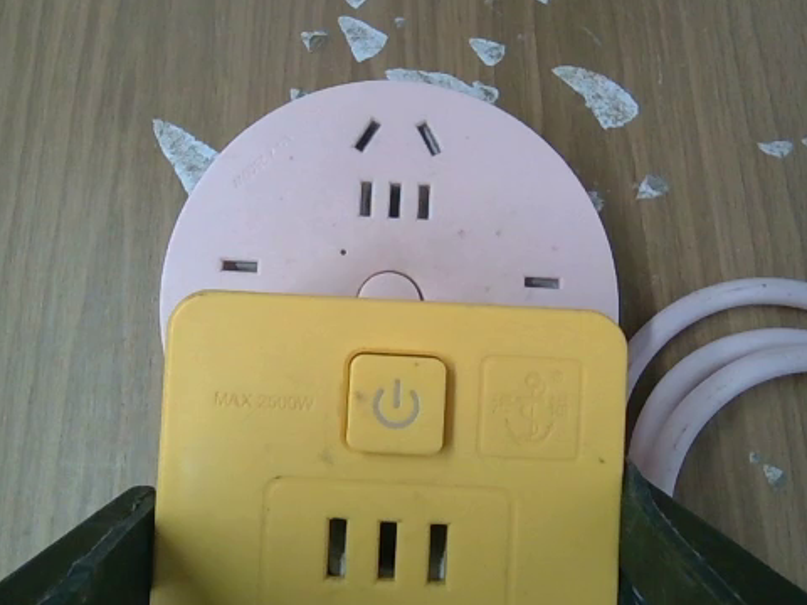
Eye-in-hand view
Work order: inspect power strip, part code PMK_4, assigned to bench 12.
Input: How far left/right, up/down and in/out from the fingertips is the yellow adapter seen at (392, 474)?
Output: right by 1 millimetre; up by 15 millimetres; back by 8 millimetres
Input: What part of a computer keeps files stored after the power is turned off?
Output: The storage drive
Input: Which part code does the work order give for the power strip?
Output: PMK_4
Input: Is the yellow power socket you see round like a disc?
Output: No, it's roughly rectangular.
Input: How far is the fingertip position from the round pink socket seen at (392, 180)?
Output: about 78 millimetres
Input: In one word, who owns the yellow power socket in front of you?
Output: Unknown
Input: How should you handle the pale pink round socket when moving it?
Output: Grip it by its outer casing and avoid pulling on its cable.
